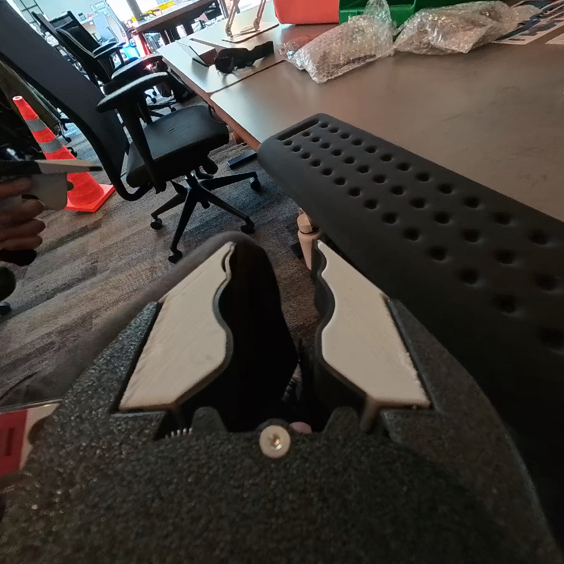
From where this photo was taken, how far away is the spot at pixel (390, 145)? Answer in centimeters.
24.1 centimeters
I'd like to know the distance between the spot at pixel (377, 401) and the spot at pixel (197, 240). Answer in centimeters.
144.7 centimeters
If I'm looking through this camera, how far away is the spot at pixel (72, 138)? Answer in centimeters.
337.4 centimeters
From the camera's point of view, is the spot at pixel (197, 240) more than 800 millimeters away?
yes
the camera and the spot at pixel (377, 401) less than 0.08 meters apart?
yes
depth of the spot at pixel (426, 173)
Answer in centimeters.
20.7 centimeters
